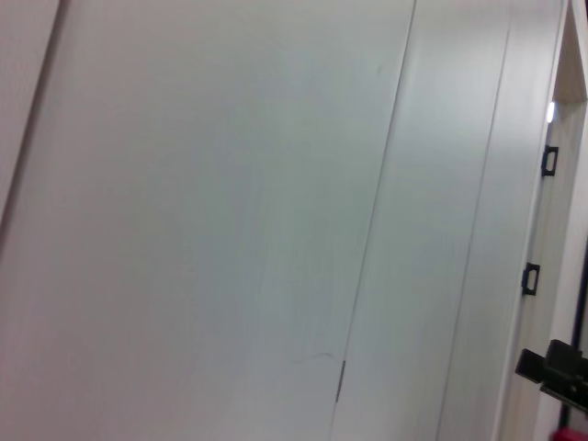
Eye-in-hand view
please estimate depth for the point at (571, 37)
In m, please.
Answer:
It's 1.173 metres away.
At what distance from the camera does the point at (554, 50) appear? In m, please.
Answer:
Roughly 1.064 metres from the viewpoint.
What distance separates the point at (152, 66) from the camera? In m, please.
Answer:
0.326 metres or so.
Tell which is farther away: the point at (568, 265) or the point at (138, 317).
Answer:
The point at (568, 265) lies farther out.
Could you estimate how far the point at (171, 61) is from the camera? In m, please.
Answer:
Estimated at 0.335 metres.
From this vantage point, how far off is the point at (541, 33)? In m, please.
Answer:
Maybe 0.975 metres.
